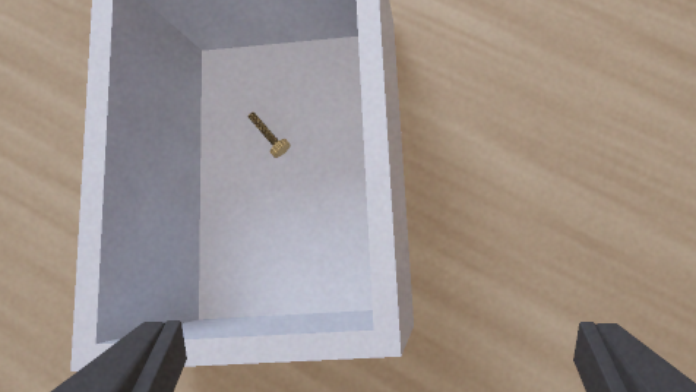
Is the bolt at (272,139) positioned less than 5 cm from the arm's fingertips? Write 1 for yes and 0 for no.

0

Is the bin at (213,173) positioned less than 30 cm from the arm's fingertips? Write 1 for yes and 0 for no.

1

